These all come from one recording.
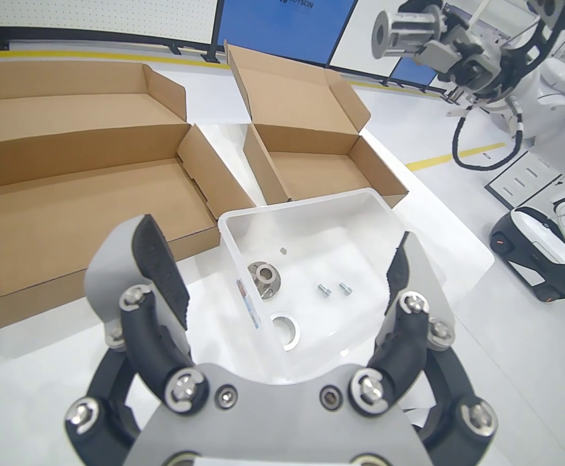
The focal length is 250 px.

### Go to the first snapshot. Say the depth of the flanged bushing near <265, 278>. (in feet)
I'd estimate 1.3 ft.

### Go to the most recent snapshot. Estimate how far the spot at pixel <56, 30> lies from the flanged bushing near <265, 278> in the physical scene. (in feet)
About 7.0 ft apart.

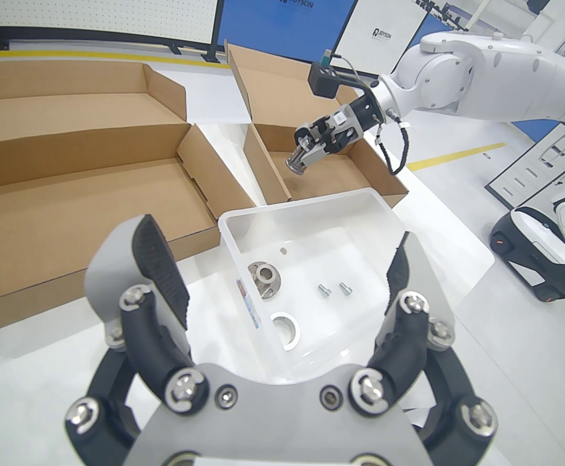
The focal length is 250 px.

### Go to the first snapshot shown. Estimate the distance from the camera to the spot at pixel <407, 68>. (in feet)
Its depth is about 10.5 ft.

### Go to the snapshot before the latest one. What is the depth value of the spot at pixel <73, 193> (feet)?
Somewhere near 1.1 ft.

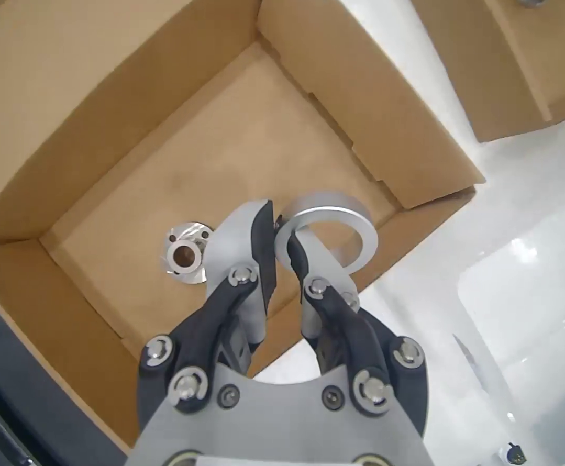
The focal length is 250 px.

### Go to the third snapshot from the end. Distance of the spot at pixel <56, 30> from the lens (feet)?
The depth is 4.3 ft.

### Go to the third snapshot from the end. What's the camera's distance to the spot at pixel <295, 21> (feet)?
Approximately 6.6 ft.

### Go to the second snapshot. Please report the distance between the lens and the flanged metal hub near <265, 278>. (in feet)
1.3 ft from the camera.

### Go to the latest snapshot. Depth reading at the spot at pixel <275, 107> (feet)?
I'd say 0.7 ft.

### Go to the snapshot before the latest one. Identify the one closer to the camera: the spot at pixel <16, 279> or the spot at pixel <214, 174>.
The spot at pixel <16, 279> sits closer.

